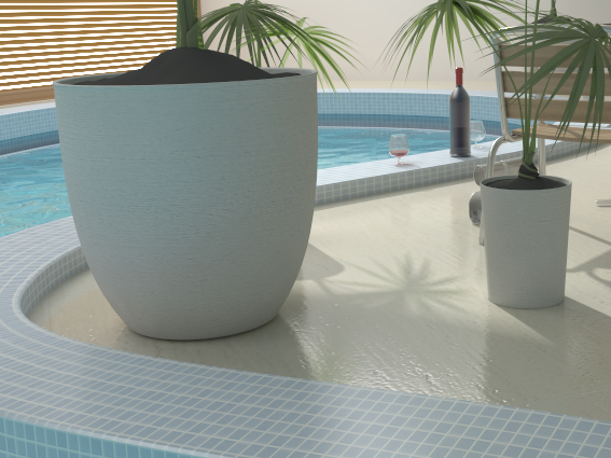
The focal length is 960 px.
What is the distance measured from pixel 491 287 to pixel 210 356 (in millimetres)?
792

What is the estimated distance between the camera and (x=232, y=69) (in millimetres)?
2328

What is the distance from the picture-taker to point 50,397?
1.90 metres

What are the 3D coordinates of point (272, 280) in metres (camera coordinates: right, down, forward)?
(-0.08, 0.13, 2.39)

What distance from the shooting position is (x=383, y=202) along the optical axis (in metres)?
4.04

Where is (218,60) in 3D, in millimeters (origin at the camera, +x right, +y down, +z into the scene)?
(-214, -415, 2360)

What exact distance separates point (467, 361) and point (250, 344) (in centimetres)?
54

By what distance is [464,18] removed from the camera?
9.11 ft

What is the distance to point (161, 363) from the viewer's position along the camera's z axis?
205cm

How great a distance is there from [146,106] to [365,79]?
369 inches

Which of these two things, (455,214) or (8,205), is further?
(8,205)

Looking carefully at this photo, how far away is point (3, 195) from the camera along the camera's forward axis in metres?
6.09

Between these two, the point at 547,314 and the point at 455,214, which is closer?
the point at 547,314

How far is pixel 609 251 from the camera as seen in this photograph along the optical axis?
3060mm

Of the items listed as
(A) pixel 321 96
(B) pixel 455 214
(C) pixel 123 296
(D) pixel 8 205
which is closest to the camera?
(C) pixel 123 296

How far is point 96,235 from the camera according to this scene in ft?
7.63

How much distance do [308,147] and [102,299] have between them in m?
0.84

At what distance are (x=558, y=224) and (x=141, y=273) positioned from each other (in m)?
1.07

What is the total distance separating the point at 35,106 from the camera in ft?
27.8

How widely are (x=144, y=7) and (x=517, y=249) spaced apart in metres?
9.99

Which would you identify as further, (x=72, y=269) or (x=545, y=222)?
(x=72, y=269)

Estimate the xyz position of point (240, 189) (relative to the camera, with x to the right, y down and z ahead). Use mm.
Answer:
(-149, -93, 2233)

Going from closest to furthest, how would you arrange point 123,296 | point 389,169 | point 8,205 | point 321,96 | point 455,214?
point 123,296 → point 455,214 → point 389,169 → point 8,205 → point 321,96
